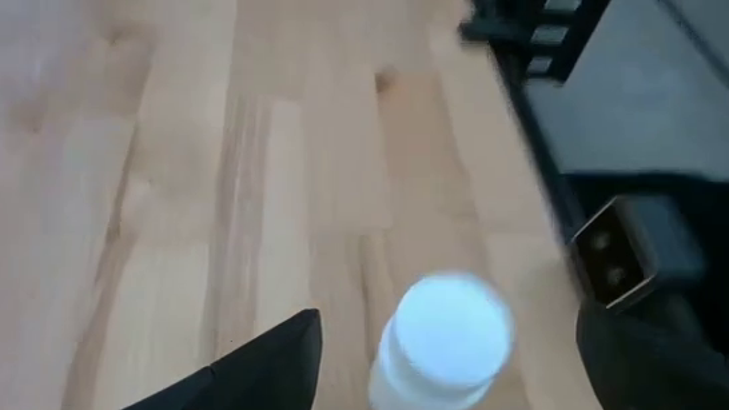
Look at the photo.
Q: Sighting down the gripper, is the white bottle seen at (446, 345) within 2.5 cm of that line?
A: yes
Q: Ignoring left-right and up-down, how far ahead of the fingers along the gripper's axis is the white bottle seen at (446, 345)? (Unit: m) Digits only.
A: 0.005
